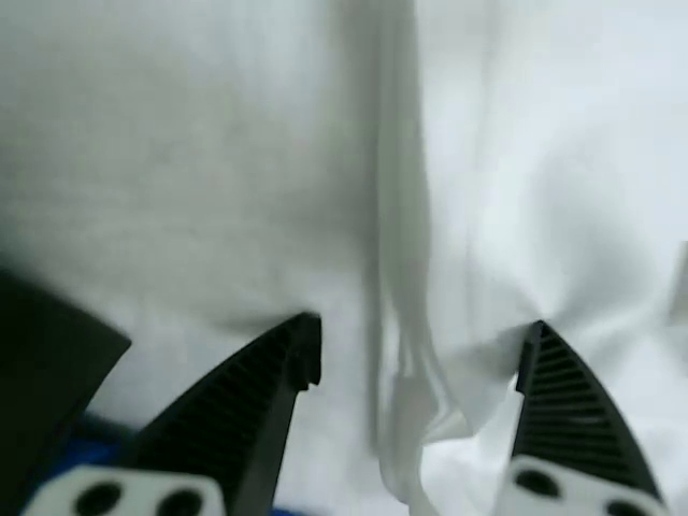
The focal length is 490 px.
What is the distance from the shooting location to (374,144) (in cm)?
10.9

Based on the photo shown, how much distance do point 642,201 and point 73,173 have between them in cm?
13.3

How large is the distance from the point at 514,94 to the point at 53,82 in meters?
0.10

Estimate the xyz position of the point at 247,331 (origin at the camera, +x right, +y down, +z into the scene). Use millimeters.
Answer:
(-23, 22, 135)

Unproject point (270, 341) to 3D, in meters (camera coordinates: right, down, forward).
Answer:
(-0.014, 0.021, 0.112)

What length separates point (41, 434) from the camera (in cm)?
10.6

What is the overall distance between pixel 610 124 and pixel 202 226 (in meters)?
0.10

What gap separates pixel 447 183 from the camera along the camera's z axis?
11.5cm

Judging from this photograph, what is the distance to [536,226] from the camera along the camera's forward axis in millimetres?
122

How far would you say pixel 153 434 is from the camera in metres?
0.09

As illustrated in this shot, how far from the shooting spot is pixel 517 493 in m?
0.07

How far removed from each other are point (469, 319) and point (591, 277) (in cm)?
3.3

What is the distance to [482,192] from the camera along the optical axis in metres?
0.12

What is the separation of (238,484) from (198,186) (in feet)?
0.21

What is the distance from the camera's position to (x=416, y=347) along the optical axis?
0.445 ft

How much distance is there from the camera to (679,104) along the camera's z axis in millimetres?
109

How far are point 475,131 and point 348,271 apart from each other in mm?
45

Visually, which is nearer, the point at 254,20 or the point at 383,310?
the point at 254,20

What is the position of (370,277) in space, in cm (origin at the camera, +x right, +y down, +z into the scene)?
(1.0, 0.7, 12.7)
